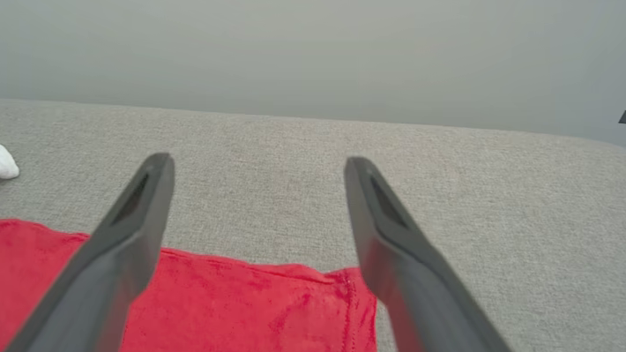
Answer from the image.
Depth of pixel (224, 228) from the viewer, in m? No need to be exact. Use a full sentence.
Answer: Pixel (224, 228) lies at roughly 0.30 meters from the camera.
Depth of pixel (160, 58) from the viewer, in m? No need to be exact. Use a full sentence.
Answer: Pixel (160, 58) lies at roughly 0.60 meters from the camera.
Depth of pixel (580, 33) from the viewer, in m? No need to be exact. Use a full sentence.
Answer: Pixel (580, 33) lies at roughly 0.54 meters from the camera.
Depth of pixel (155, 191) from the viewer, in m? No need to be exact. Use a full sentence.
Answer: Pixel (155, 191) lies at roughly 0.09 meters from the camera.
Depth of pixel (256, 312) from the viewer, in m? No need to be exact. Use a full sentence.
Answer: Pixel (256, 312) lies at roughly 0.26 meters from the camera.
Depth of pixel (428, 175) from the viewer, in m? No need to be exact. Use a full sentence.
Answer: Pixel (428, 175) lies at roughly 0.37 meters from the camera.
